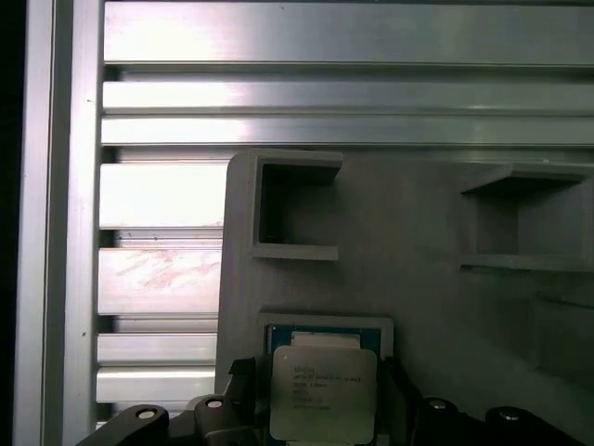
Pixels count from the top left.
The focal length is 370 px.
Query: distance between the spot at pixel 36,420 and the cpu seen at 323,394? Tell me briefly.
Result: That's roughly 0.132 metres.
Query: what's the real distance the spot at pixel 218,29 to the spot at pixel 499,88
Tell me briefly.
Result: ~0.141 metres
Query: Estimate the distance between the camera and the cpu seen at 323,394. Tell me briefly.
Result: Its depth is about 0.146 metres.
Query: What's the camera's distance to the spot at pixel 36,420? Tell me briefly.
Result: Close to 0.166 metres.
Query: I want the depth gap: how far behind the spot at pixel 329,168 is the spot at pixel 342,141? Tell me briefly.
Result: 0.038 metres behind.
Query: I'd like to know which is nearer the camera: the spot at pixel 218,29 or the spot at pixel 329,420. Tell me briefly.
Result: The spot at pixel 329,420 is closer to the camera.
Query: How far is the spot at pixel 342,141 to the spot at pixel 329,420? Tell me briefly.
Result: 0.122 metres
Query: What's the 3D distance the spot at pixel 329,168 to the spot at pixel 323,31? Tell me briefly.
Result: Approximately 0.084 metres.
